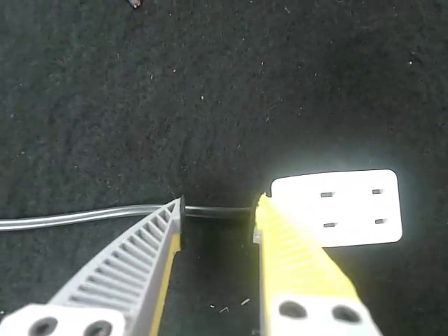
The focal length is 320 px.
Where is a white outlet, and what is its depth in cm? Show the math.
Pixel: (347, 208)
Edge pixels: (333, 172), (339, 246)
Span in pixels = sqrt((339 - 333)^2 + (246 - 172)^2) = 74 px
Physical span ≈ 2.9 cm
Depth = focal length * physical span / span in pixels = 320 * 2.9 / 74 = 12.5 cm
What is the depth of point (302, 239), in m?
0.102
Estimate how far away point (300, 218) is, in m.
0.126
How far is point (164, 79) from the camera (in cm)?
14.8
